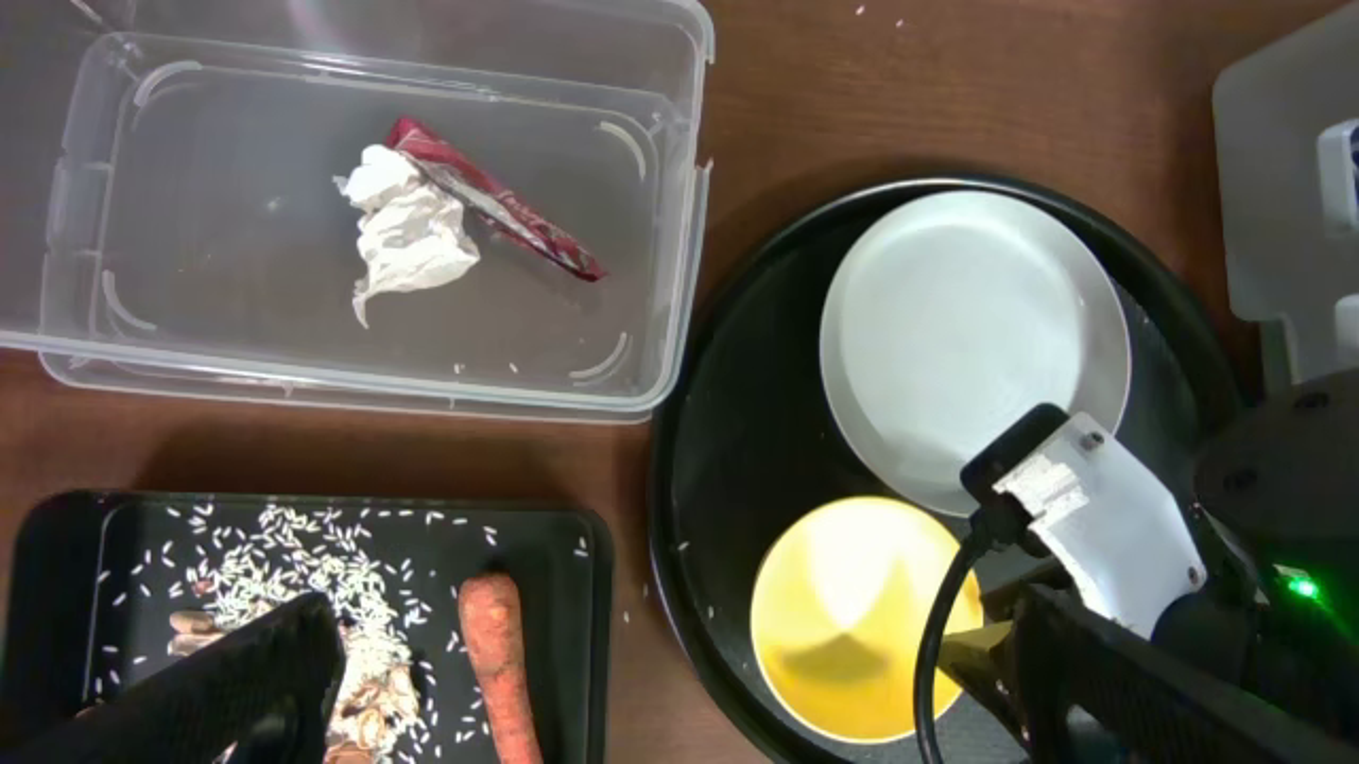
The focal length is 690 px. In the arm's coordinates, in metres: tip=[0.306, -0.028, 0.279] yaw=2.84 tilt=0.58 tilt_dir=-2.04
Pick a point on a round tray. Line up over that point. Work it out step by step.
Round tray: pixel (752, 457)
Going straight down, the gripper lands at: (620, 504)
Offset right in the picture ≈ 0.074 m
Offset up in the picture ≈ 0.026 m
Picture right, in the arm's axes = (cos(yaw), sin(yaw)) = (cos(2.84), sin(2.84)) = (-0.955, 0.297)
Picture up, in the arm's axes = (-sin(yaw), cos(yaw)) = (-0.297, -0.955)
Move = offset right · picture right + offset up · picture up = 0.074 · (-0.955, 0.297) + 0.026 · (-0.297, -0.955) = (-0.078, -0.003) m
Target = tip + move = (0.306, -0.028) + (-0.078, -0.003) = (0.228, -0.031) m
Distance to move = √((-0.078)² + (-0.003)²) = 0.078 m
Lined up before moving (within 0.02 m)? 0.078 ≥ 0.02, so no
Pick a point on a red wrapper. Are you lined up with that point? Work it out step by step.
Red wrapper: pixel (413, 139)
Going straight down, the gripper lands at: (620, 504)
Offset right in the picture ≈ -0.111 m
Offset up in the picture ≈ 0.186 m
Picture right, in the arm's axes = (cos(yaw), sin(yaw)) = (cos(2.84), sin(2.84)) = (-0.955, 0.297)
Picture up, in the arm's axes = (-sin(yaw), cos(yaw)) = (-0.297, -0.955)
Move = offset right · picture right + offset up · picture up = -0.111 · (-0.955, 0.297) + 0.186 · (-0.297, -0.955) = (0.051, -0.211) m
Target = tip + move = (0.306, -0.028) + (0.051, -0.211) = (0.357, -0.239) m
Distance to move = √(0.051² + (-0.211)²) = 0.217 m
Lined up (within 0.02 m)? 0.217 ≥ 0.02, so no
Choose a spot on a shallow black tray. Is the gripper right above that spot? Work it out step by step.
Shallow black tray: pixel (92, 531)
Going straight down, the gripper lands at: (620, 504)
Offset right in the picture ≈ -0.261 m
Offset up in the picture ≈ -0.015 m
Picture right, in the arm's axes = (cos(yaw), sin(yaw)) = (cos(2.84), sin(2.84)) = (-0.955, 0.297)
Picture up, in the arm's axes = (-sin(yaw), cos(yaw)) = (-0.297, -0.955)
Move = offset right · picture right + offset up · picture up = -0.261 · (-0.955, 0.297) + (-0.015) · (-0.297, -0.955) = (0.254, -0.063) m
Target = tip + move = (0.306, -0.028) + (0.254, -0.063) = (0.560, -0.091) m
Distance to move = √(0.254² + (-0.063)²) = 0.262 m
Lined up (within 0.02 m)? 0.262 ≥ 0.02, so no
